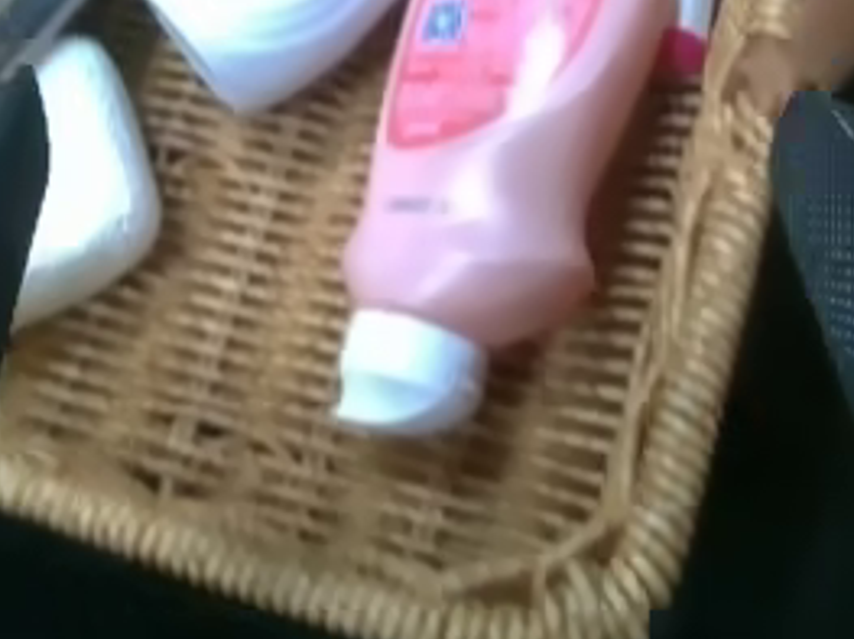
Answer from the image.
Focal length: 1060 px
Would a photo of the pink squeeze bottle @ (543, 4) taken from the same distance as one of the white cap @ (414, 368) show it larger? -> yes
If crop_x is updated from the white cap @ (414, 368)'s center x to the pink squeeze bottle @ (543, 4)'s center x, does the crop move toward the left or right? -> right
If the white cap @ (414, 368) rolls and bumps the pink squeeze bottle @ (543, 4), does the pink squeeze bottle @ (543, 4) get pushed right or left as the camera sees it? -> right
